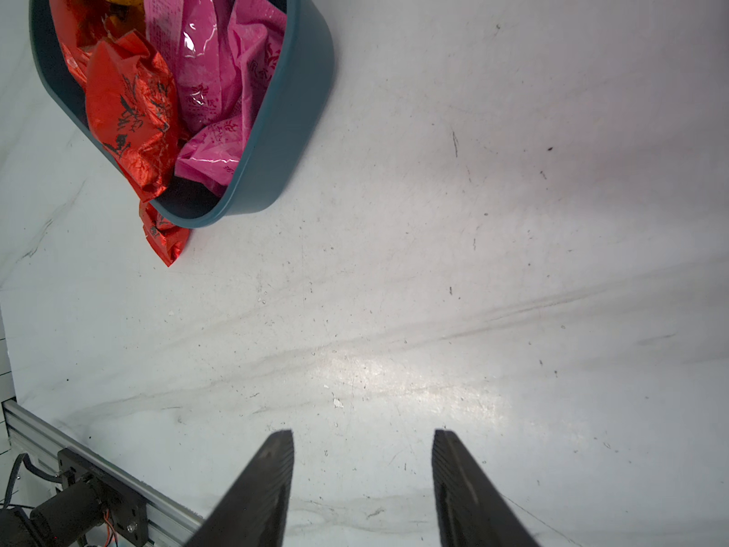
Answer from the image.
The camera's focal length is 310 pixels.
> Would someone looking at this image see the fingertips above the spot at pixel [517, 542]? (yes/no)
yes
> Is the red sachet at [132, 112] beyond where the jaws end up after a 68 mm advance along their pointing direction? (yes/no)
yes
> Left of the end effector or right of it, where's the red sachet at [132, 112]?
left
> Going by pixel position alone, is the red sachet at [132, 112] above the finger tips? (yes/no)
yes
